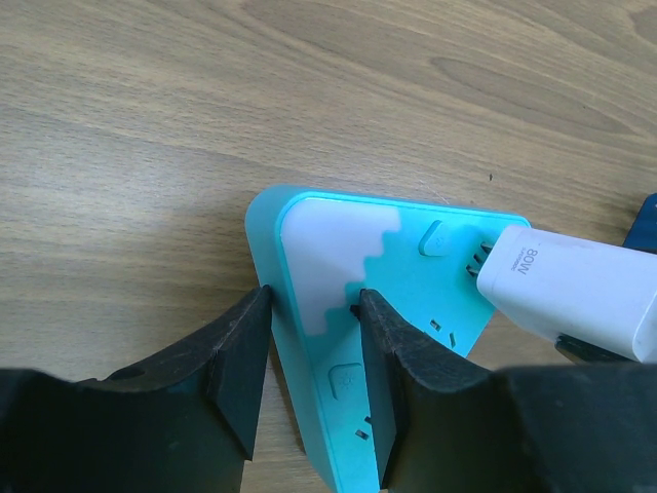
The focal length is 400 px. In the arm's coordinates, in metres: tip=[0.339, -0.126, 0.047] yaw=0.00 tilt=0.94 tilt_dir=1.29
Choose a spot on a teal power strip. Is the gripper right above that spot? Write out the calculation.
Teal power strip: pixel (322, 245)
Going straight down, the gripper lands at: (315, 295)
Offset right in the picture: about -0.001 m
Offset up in the picture: about 0.018 m
Picture right, in the arm's axes = (cos(yaw), sin(yaw)) = (cos(0.00), sin(0.00)) = (1.000, 0.000)
Picture up, in the arm's axes = (-sin(yaw), cos(yaw)) = (0.000, 1.000)
Move = offset right * picture right + offset up * picture up = -0.001 * (1.000, 0.000) + 0.018 * (0.000, 1.000) = (-0.001, 0.018) m
Target = tip + move = (0.339, -0.126) + (-0.001, 0.018) = (0.338, -0.108) m
Length of the move = sqrt((-0.001)^2 + 0.018^2) = 0.018 m
Lined up (within 0.02 m)? 0.018 < 0.02, so yes
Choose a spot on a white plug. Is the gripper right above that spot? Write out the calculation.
White plug: pixel (557, 285)
Going straight down, the gripper lands at: (315, 295)
Offset right in the picture: about 0.071 m
Offset up in the picture: about 0.004 m
Picture right, in the arm's axes = (cos(yaw), sin(yaw)) = (cos(0.00), sin(0.00)) = (1.000, 0.000)
Picture up, in the arm's axes = (-sin(yaw), cos(yaw)) = (0.000, 1.000)
Move = offset right * picture right + offset up * picture up = 0.071 * (1.000, 0.000) + 0.004 * (0.000, 1.000) = (0.071, 0.004) m
Target = tip + move = (0.339, -0.126) + (0.071, 0.004) = (0.410, -0.122) m
Length of the move = sqrt(0.071^2 + 0.004^2) = 0.071 m
Lined up (within 0.02 m)? 0.071 >= 0.02, so no
